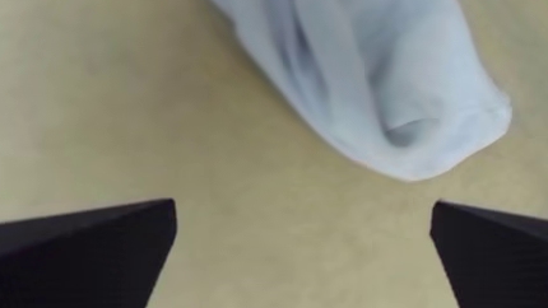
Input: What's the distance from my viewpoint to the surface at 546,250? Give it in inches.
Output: 2.4 inches
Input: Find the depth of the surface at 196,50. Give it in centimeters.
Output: 21.4 centimeters
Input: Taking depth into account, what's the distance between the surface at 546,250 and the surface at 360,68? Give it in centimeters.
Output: 17.4 centimeters
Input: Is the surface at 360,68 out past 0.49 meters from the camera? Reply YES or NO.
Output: NO
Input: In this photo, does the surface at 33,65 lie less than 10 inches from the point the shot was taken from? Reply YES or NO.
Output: YES
